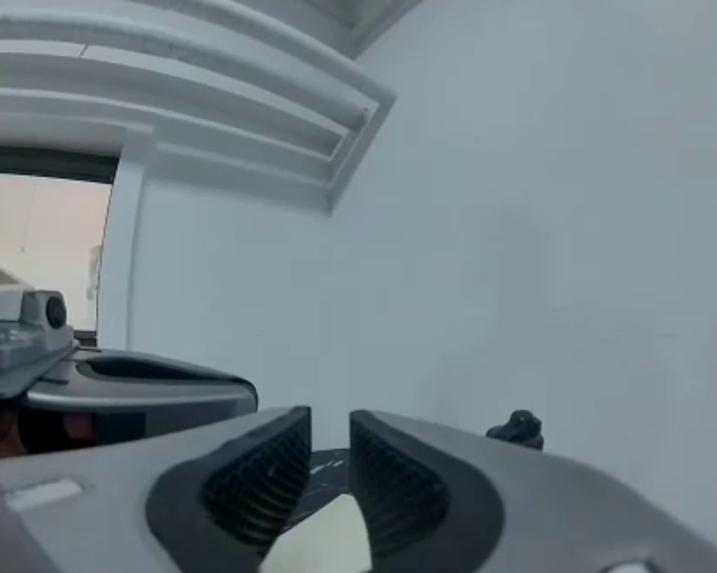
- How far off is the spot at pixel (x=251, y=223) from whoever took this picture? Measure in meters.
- around 1.102 m
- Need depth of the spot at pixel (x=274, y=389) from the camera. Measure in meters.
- around 1.109 m
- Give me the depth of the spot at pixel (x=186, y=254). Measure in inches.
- around 35.8 in
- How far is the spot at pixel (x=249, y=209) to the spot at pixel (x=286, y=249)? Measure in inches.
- around 10.0 in
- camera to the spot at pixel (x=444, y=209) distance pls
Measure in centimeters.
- around 88.0 cm
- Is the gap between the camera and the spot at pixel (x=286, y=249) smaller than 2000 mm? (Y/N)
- Y
